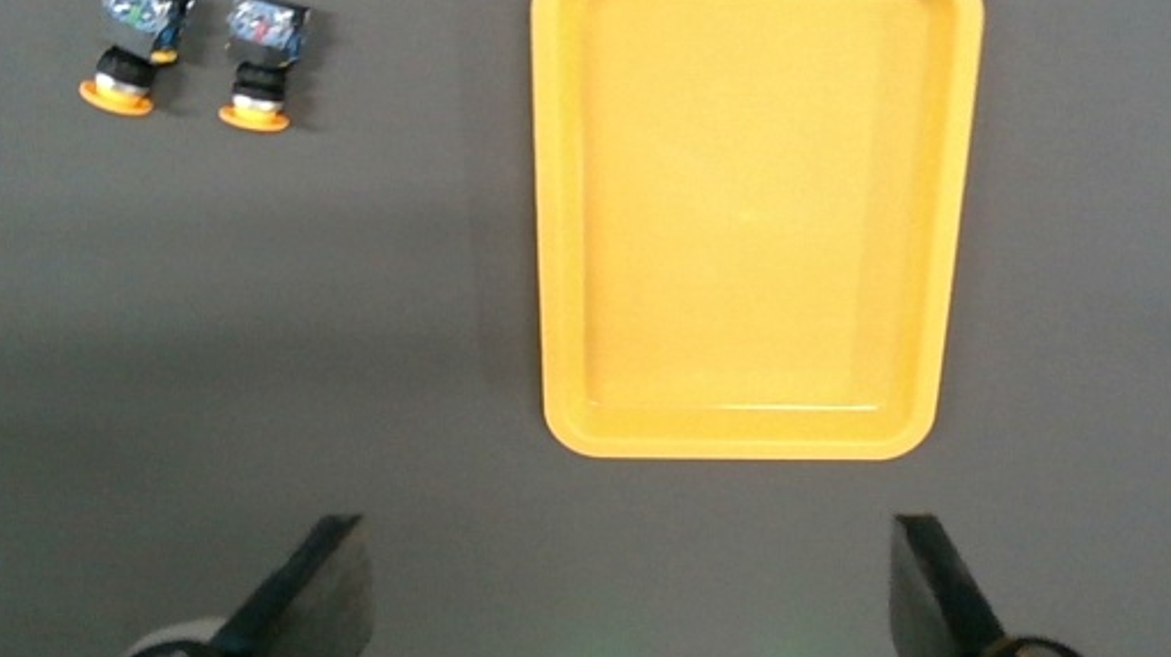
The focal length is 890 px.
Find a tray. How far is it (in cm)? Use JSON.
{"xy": [754, 116], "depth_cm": 56.6}
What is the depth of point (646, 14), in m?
0.546
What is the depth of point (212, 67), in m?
0.559
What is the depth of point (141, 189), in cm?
58.3
